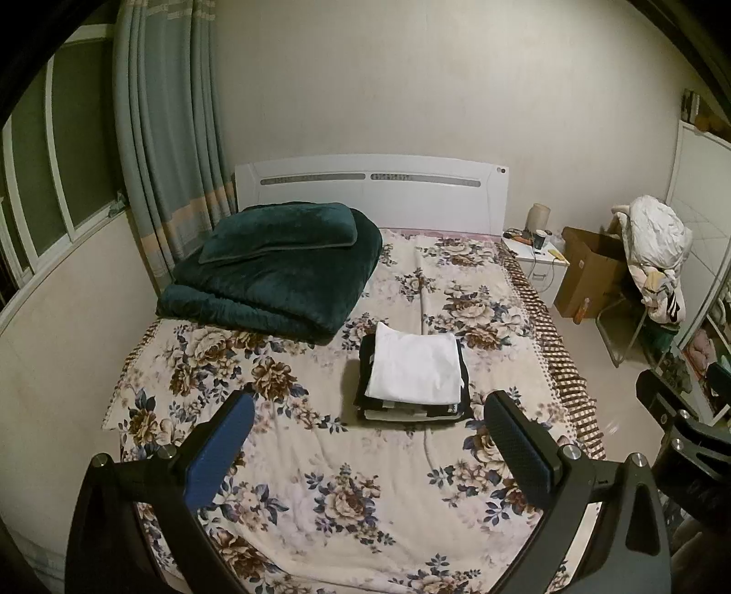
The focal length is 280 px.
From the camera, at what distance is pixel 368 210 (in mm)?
1655

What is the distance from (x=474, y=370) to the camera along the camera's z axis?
0.837m

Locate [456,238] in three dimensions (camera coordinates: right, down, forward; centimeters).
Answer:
(53.5, -42.3, 157.1)

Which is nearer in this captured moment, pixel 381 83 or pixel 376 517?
pixel 376 517

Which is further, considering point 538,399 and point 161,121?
point 161,121

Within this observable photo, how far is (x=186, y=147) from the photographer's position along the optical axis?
1129mm

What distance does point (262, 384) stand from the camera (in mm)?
802

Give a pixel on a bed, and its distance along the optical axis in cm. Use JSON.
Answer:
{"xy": [320, 457], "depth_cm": 63.8}

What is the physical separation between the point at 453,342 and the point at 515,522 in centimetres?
52.1

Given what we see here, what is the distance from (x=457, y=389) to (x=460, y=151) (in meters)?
1.442

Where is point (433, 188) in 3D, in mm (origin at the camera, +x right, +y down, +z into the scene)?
(403, -729, 1536)

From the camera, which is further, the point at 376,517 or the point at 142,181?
the point at 142,181

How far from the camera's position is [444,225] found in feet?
5.427

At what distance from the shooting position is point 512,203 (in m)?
1.593

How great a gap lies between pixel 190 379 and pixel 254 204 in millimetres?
1323

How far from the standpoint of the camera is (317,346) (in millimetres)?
930

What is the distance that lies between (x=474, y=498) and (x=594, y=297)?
71.31 inches

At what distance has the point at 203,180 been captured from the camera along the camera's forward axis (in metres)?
1.361

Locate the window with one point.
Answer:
(55, 174)
